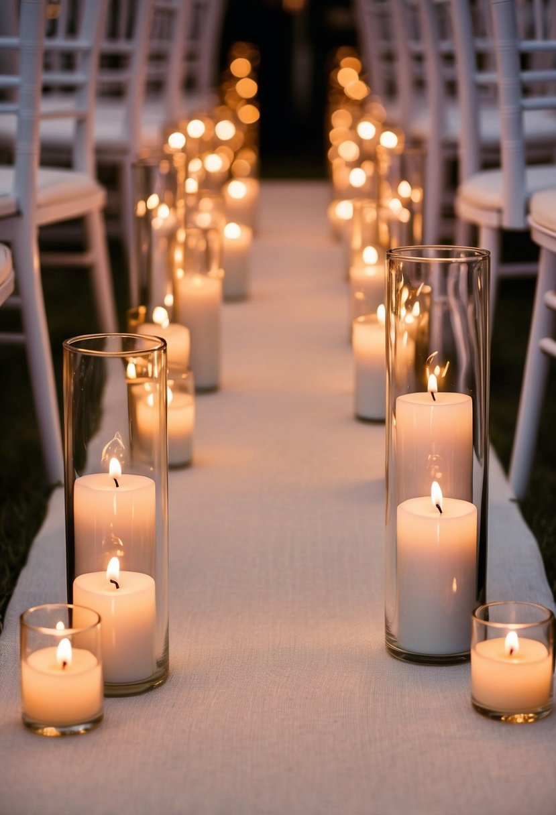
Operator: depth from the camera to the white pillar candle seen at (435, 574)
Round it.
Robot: 167 cm
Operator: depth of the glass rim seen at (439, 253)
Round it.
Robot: 175 cm
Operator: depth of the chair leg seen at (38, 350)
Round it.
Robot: 240 cm
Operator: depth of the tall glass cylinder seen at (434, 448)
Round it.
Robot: 172 cm
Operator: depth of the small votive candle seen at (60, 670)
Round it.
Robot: 155 cm
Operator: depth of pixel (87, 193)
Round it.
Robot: 281 cm
